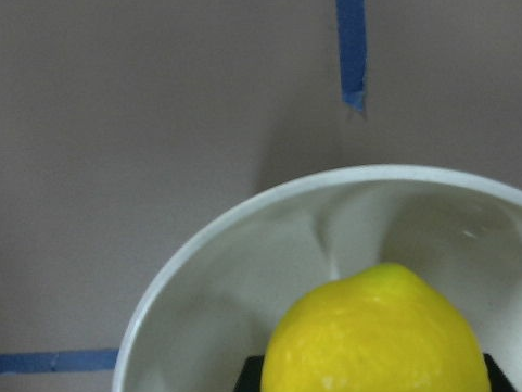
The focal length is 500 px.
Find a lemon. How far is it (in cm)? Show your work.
Location: (374, 371)
Edge pixels: (265, 361), (483, 361)
Span in pixels = 483 - 265 = 218 px
Physical span: about 5.9 cm
Distance = focal length * physical span / span in pixels = 500 * 5.9 / 218 = 13.5 cm
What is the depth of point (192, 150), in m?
0.19
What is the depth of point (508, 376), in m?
0.20
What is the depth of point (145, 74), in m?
0.19
